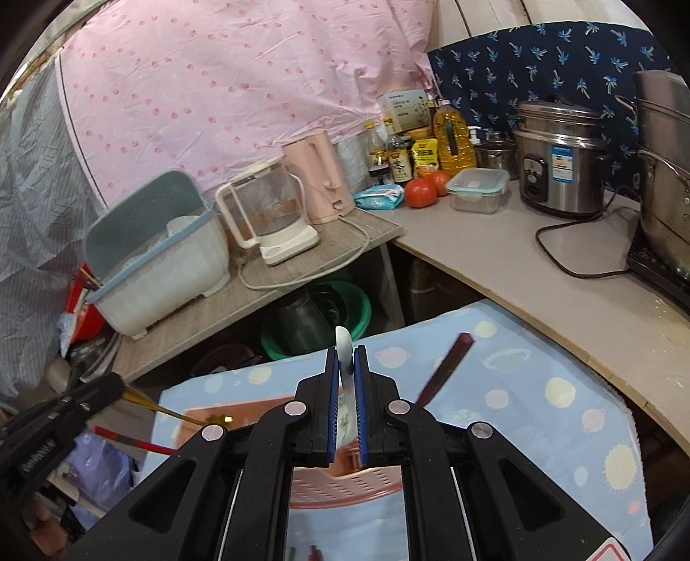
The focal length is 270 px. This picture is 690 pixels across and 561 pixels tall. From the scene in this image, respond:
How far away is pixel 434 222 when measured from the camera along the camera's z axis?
0.599m

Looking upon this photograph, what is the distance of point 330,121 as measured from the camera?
0.763 m

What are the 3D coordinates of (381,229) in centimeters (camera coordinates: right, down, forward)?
(7.6, -13.5, 58.5)

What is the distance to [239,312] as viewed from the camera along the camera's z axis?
495 millimetres

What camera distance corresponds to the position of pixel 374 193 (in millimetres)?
749

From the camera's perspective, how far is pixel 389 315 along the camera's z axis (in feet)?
2.688

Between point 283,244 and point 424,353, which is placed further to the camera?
point 283,244

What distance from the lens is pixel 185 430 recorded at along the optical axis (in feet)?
0.623

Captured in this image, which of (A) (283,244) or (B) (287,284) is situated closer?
(B) (287,284)

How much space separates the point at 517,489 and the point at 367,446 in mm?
44

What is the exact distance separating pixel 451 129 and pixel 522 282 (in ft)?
1.668

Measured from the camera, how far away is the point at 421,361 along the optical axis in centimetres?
35.8

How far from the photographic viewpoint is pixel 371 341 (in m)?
0.420

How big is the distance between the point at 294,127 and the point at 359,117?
24.4 cm

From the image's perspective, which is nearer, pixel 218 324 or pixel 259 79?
pixel 218 324

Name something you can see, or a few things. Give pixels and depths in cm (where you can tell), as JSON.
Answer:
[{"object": "patterned cloth", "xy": [539, 389], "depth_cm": 25.3}, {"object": "red chopstick", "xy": [134, 440]}, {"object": "dark chopstick", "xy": [444, 369]}, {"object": "gold spoon", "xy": [186, 417]}]

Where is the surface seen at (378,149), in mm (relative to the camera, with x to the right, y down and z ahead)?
(112, -502, 857)

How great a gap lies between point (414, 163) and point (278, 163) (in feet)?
1.585
